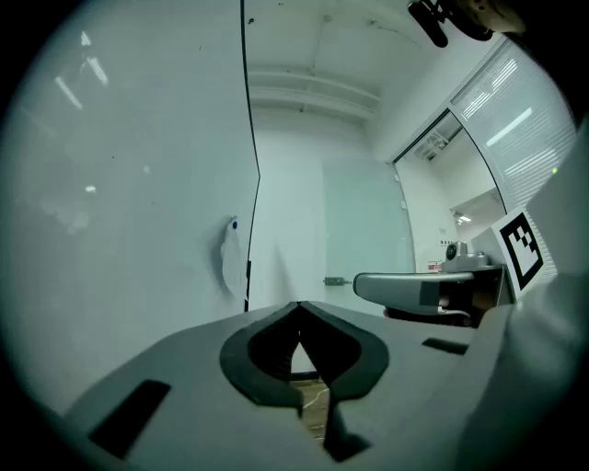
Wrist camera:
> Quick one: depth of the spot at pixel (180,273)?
0.21 m
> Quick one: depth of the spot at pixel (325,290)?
1.20 m
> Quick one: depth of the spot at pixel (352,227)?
1.30 m
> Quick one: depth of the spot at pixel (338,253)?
1.27 m
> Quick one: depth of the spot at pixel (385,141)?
1.50 m
